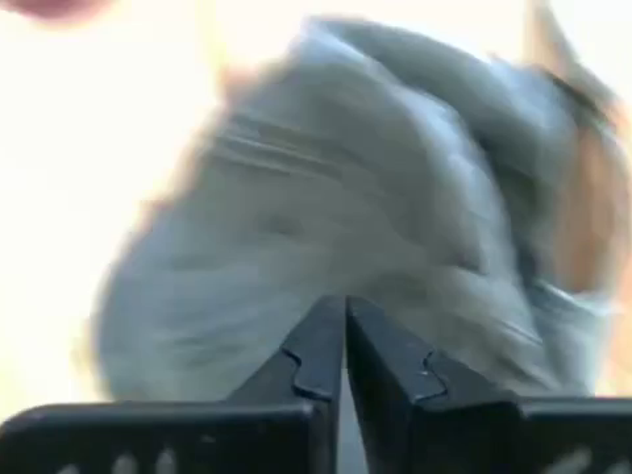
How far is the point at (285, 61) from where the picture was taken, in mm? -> 213 millimetres.
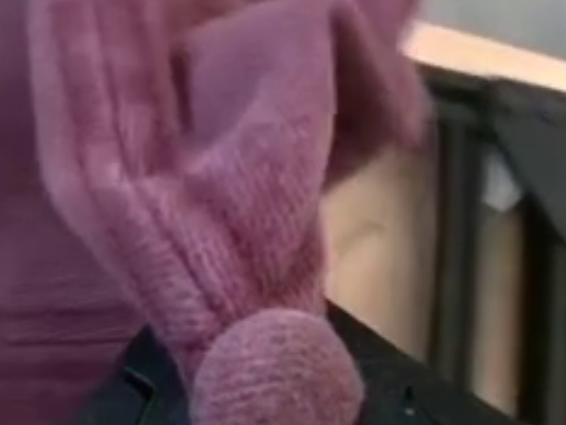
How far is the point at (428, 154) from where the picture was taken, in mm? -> 320 millimetres.
